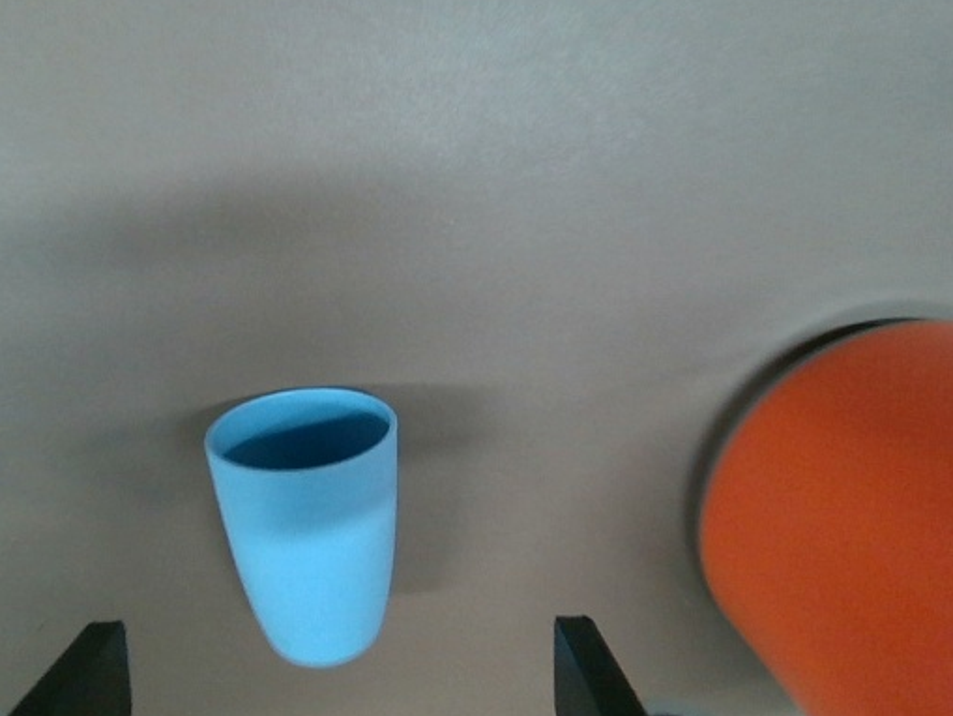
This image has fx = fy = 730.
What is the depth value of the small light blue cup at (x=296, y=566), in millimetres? 279
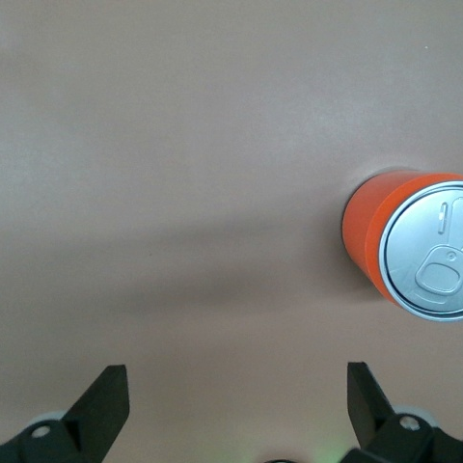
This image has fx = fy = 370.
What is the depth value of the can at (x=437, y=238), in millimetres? 425
